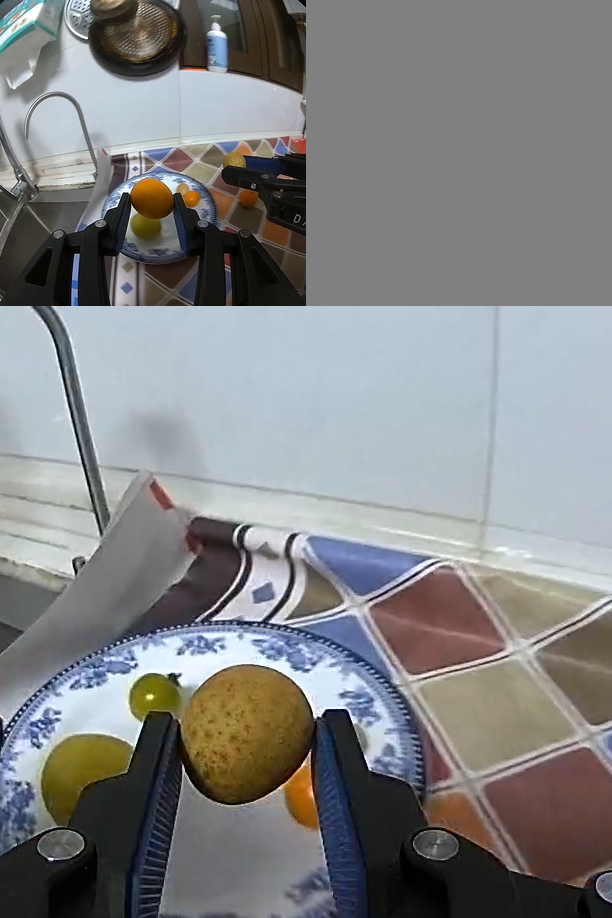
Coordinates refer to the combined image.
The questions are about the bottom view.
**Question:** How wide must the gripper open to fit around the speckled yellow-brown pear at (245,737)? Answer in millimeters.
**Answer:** 27 millimeters.

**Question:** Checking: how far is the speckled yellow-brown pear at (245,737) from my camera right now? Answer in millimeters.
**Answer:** 111 millimeters.

